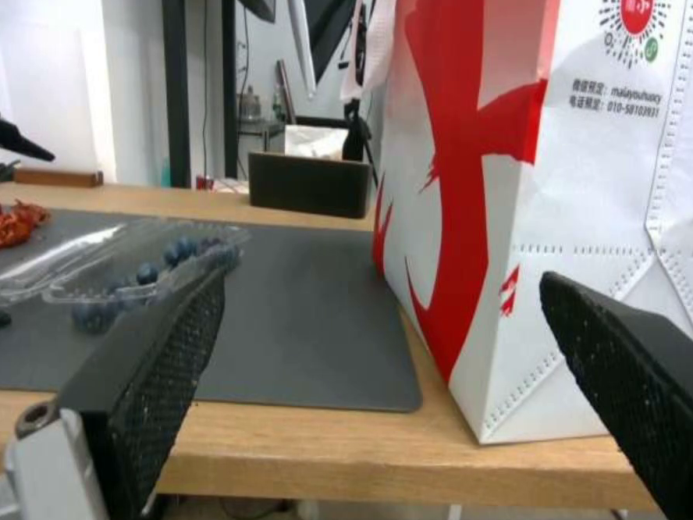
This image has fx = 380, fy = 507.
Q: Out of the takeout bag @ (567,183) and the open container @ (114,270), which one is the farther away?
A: open container
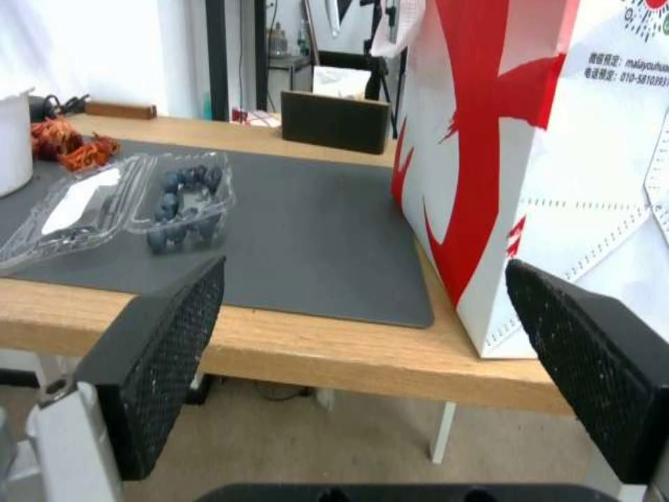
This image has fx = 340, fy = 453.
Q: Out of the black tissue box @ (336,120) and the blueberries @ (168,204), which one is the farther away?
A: black tissue box
